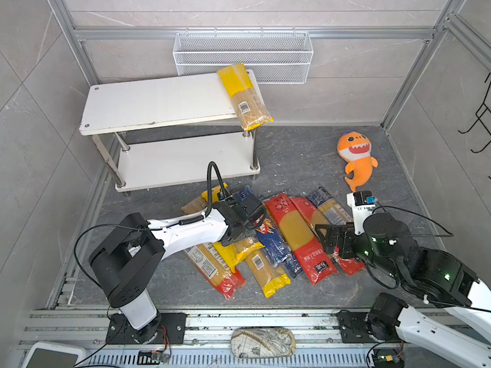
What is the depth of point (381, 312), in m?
0.657
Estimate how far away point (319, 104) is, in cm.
120.2
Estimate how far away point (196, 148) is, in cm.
108.4
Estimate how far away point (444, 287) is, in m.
0.452
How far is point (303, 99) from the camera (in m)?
1.183
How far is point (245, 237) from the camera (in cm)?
79.1
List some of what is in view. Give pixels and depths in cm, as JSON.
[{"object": "yellow spaghetti bag with barcode", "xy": [251, 112], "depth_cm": 73.0}, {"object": "long yellow spaghetti bag", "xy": [271, 278], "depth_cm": 80.8}, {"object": "white wire mesh basket", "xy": [287, 62], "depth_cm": 89.9}, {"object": "red yellow spaghetti bag", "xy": [314, 260], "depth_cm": 80.7}, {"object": "white two-tier shelf", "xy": [166, 133], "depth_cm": 121.0}, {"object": "orange shark plush toy", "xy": [354, 147], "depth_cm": 104.6}]
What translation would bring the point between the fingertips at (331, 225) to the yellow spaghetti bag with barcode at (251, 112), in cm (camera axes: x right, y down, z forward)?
-20.0, -28.6, 1.6
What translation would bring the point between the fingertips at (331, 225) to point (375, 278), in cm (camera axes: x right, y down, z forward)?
5.9, 8.4, -10.8
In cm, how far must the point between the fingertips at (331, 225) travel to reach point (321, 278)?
17.9
